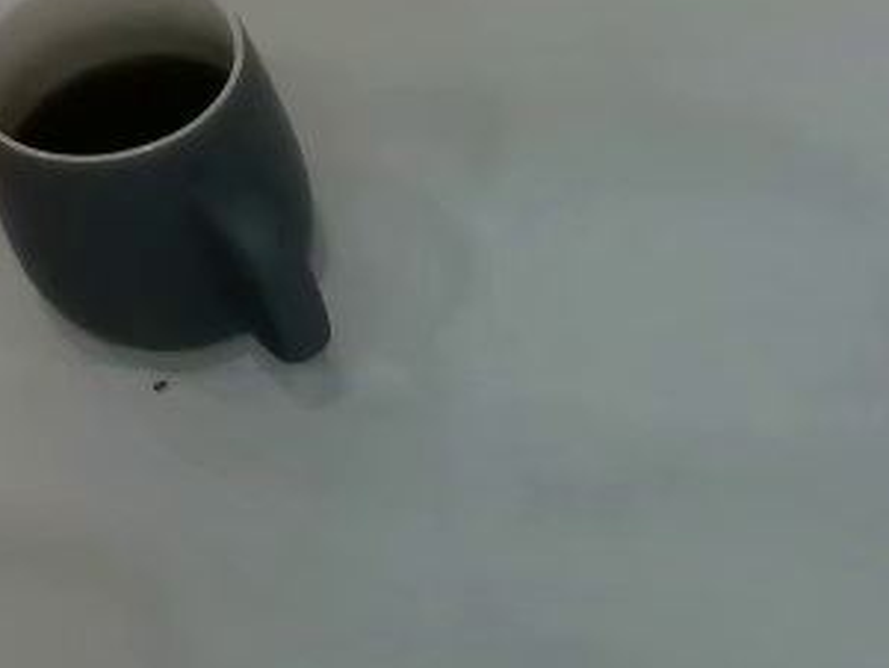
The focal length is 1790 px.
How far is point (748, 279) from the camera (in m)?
0.604
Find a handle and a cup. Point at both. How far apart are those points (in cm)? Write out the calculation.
Handle: at (249, 226), depth ~ 53.9 cm
Cup: at (143, 167), depth ~ 52.1 cm
Gap in the image plane ~ 2.9 cm
Depth gap = 53.9 - 52.1 = 1.8 cm
Straight-line distance = sqrt(gap in the image plane**2 + depth gap**2) = sqrt(2.9**2 + 1.8**2) = 3.4 cm
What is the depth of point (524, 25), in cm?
66.1
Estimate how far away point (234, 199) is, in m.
0.538
